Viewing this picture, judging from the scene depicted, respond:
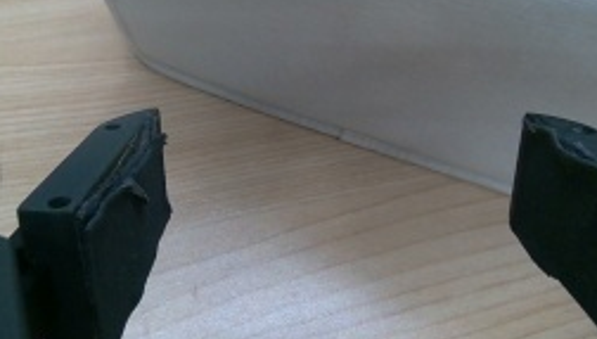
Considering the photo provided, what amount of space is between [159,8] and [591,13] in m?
0.128

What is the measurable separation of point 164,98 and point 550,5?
14.2 cm

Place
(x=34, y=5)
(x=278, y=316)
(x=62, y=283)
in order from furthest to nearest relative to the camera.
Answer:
(x=34, y=5) → (x=278, y=316) → (x=62, y=283)

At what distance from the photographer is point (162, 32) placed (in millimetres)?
178

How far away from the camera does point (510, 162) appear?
0.168 m

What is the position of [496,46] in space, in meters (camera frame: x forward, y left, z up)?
(0.103, -0.040, 0.025)

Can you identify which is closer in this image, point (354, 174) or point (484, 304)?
point (484, 304)

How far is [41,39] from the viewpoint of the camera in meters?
0.207

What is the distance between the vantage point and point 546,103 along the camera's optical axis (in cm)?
10.8

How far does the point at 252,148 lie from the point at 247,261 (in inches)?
1.70

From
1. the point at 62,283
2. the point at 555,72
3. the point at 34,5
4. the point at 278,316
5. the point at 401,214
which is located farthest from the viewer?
the point at 34,5

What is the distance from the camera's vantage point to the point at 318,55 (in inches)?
6.26

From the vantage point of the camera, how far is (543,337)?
0.529 feet

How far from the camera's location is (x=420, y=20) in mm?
105

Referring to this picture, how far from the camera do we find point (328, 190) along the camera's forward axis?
0.181 metres

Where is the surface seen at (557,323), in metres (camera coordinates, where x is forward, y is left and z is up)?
(0.164, -0.081, -0.048)

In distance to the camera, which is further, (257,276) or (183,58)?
(183,58)

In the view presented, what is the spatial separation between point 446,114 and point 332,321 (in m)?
0.072

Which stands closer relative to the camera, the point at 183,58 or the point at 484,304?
the point at 484,304

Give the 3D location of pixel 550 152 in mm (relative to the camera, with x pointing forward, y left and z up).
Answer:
(76, -37, 3)

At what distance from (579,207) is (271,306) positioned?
0.105 meters

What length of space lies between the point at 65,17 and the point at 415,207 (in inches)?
6.45

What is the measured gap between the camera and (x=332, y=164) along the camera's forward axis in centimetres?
18.7
